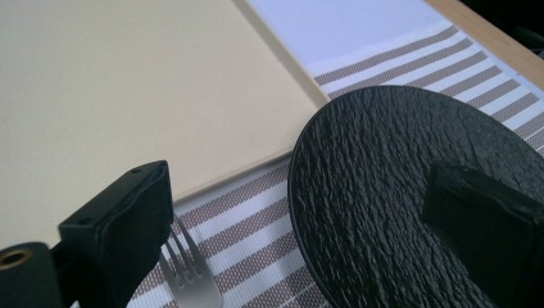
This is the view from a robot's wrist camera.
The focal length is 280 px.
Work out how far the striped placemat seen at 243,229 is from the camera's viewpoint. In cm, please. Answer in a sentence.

That's 19 cm.

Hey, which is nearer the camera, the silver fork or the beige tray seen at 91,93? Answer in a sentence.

The silver fork is closer.

